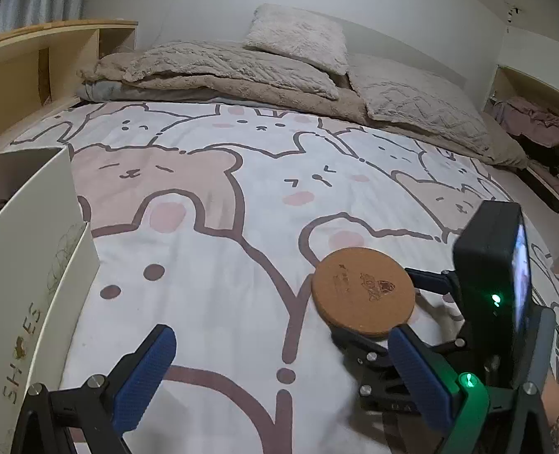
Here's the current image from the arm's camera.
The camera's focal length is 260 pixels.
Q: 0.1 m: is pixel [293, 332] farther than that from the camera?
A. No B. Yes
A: B. Yes
